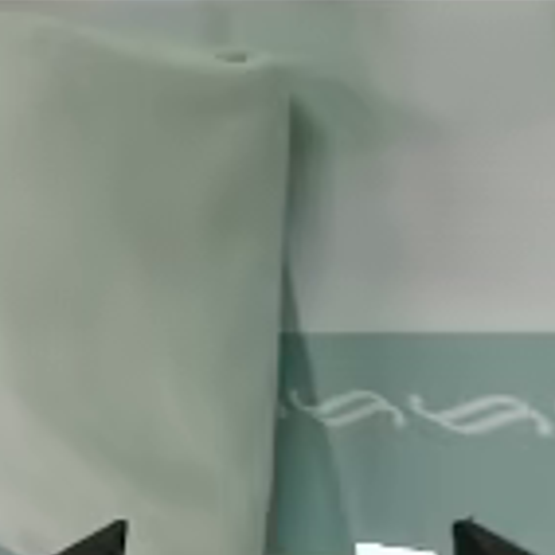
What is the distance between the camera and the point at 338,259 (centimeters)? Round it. Around 22 centimeters.
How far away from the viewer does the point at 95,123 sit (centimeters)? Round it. 24 centimeters, roughly.
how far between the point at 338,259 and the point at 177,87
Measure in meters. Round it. I'd say 0.06 meters.
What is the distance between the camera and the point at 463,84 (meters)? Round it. 0.19 meters from the camera.
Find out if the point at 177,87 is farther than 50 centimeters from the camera Nope.
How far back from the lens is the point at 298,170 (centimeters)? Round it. About 21 centimeters.
